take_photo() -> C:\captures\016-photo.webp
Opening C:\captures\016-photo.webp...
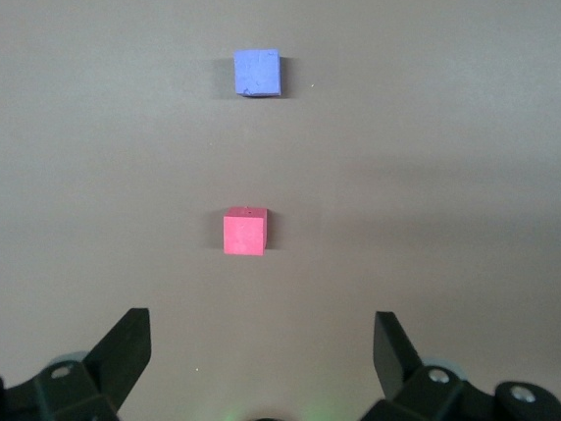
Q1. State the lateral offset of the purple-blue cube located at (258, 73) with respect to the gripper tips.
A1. 3.0 centimetres left

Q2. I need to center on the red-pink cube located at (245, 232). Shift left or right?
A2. Left

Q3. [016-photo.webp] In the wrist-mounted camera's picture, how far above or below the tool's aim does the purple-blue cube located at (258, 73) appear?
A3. 19.2 centimetres up

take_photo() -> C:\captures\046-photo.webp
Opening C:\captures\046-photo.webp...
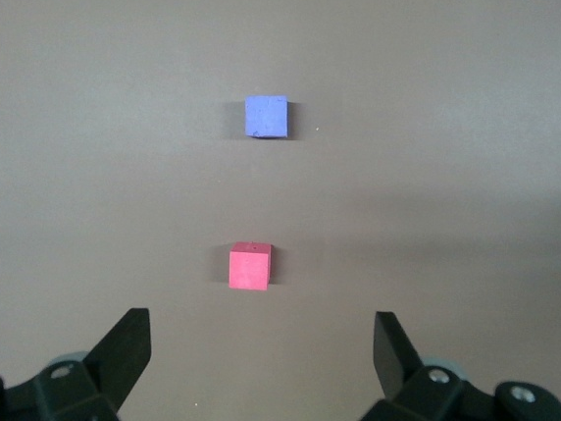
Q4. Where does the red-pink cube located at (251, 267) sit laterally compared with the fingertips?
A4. 4.5 centimetres left

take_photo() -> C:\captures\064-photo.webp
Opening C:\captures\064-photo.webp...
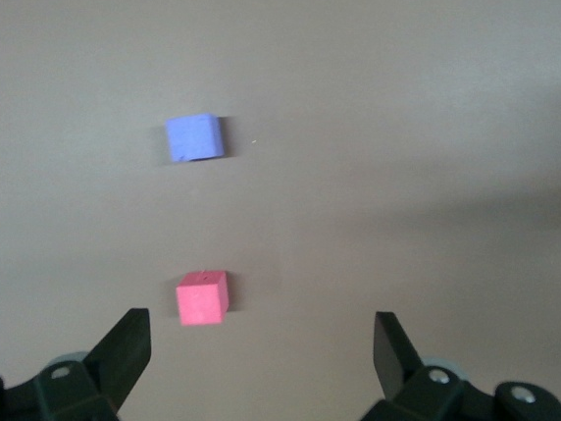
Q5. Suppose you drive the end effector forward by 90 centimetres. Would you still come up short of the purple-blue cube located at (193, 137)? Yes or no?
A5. No

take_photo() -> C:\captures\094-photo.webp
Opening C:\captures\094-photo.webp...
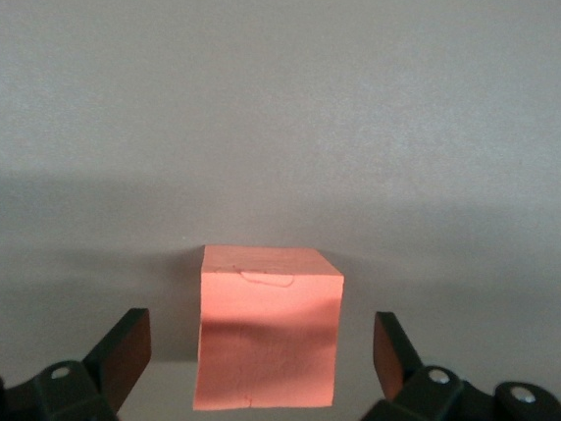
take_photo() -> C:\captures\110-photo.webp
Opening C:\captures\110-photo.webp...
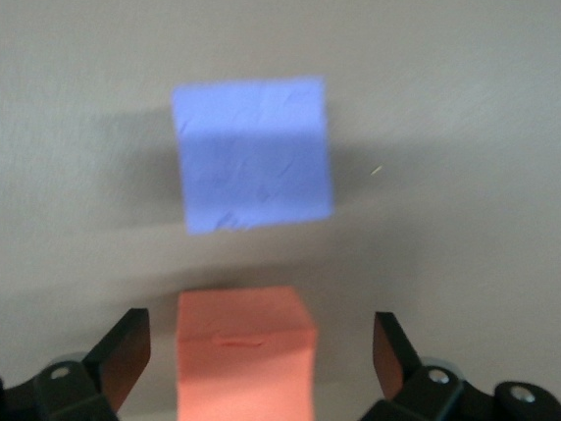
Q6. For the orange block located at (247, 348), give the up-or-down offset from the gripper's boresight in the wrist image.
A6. 0.6 centimetres down

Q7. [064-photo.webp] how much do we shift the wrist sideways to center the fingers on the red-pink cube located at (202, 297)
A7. 11.1 centimetres left

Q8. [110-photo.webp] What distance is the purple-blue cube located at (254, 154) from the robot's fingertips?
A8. About 7.7 centimetres

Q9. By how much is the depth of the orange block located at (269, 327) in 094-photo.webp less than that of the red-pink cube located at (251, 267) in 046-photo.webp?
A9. 43.3 centimetres

